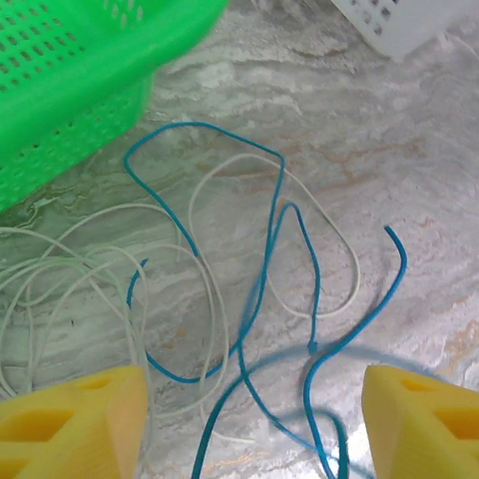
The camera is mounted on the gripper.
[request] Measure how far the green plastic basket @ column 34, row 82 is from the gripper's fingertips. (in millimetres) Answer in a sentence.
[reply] The green plastic basket @ column 34, row 82 lies roughly 95 millimetres from the fingertips.
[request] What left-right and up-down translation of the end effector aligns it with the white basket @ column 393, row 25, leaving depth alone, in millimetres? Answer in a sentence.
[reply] The in-plane displacement between the gripper axis and the white basket @ column 393, row 25 amounts to 80 millimetres to the right and 87 millimetres up.
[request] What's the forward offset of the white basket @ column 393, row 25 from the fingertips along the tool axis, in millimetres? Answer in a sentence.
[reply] Only counting the approach direction, the white basket @ column 393, row 25 is forward of the fingertip plane by 188 millimetres.
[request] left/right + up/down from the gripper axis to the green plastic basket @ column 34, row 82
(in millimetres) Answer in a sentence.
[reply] To line the gripper up with the green plastic basket @ column 34, row 82 in its own frame, it should move 57 millimetres to the left and 65 millimetres up.
